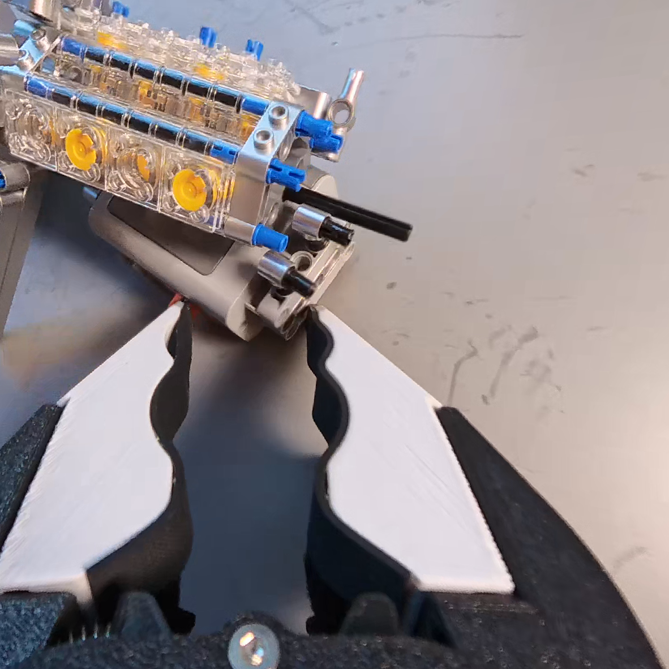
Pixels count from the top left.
The distance between the lens and the point at (x=432, y=520) is 7 centimetres.
Measured from the camera, the point at (x=283, y=341) sits behind the point at (x=93, y=427) by 8 centimetres.
The distance between the camera and the point at (x=289, y=369) comes out to 16 centimetres.
The estimated depth of the point at (x=47, y=273) from the camera is 18 centimetres.
The photo places the point at (x=376, y=224) at a depth of 13 centimetres.
